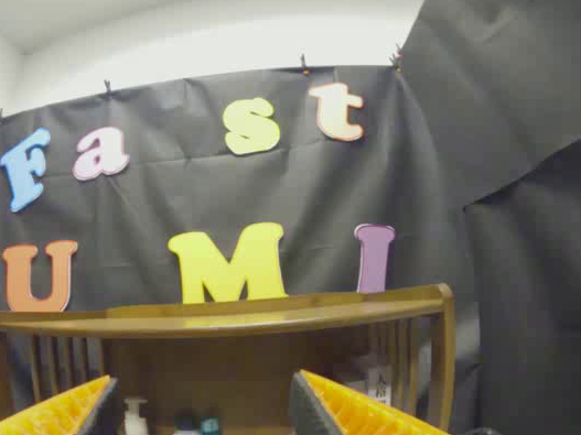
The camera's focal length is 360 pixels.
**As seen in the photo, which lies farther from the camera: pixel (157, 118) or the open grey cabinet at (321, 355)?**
no open grey cabinet in view

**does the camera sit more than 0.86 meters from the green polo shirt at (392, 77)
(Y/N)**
not in this picture

